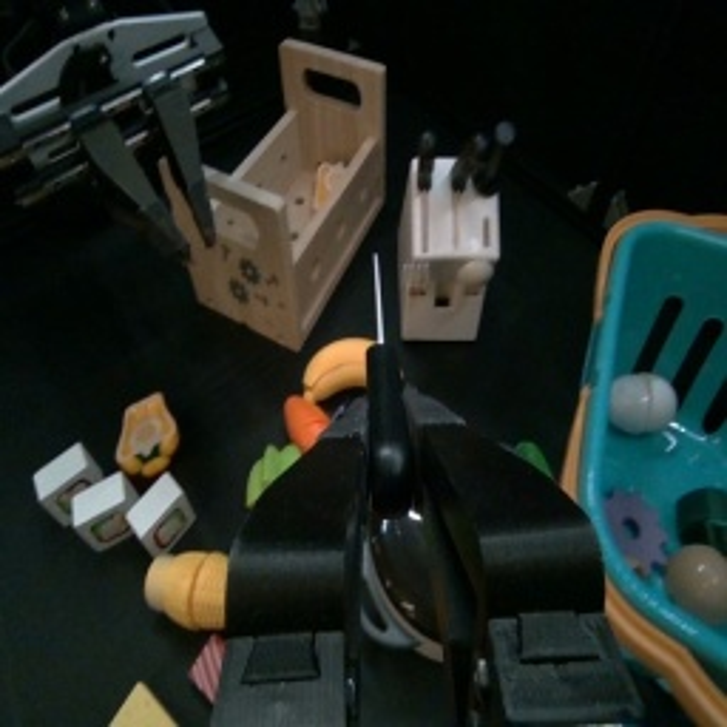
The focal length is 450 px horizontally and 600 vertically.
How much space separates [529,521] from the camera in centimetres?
7.6

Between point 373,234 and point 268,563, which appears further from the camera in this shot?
point 373,234

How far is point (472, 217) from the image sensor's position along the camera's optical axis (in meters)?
0.352

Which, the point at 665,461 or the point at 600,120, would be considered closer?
the point at 665,461

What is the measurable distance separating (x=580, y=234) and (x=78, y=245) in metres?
0.605

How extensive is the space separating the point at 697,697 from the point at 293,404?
290 millimetres

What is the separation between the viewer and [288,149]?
517 mm

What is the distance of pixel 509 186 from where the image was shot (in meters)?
0.561

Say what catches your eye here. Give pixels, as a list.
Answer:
- blade (379,310)

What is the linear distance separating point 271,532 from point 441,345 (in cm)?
37.2

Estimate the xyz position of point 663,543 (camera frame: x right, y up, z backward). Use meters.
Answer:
(0.222, -0.099, -0.327)

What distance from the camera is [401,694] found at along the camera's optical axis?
29.0 cm

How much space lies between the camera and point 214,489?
1.209ft

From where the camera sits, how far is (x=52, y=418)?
0.414 metres

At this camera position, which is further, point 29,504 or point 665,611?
point 29,504

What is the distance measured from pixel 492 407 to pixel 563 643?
0.338 meters

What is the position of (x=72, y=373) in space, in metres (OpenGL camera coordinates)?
(-0.291, -0.006, -0.442)

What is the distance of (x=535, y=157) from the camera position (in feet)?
1.782
